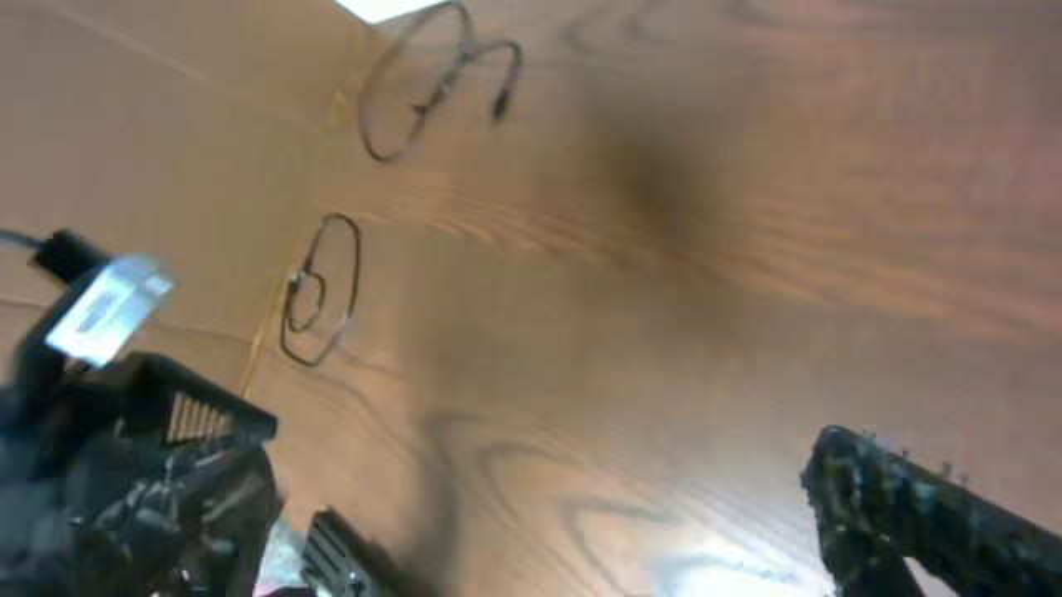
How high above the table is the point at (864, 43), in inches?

0.0 inches

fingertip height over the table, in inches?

12.8 inches

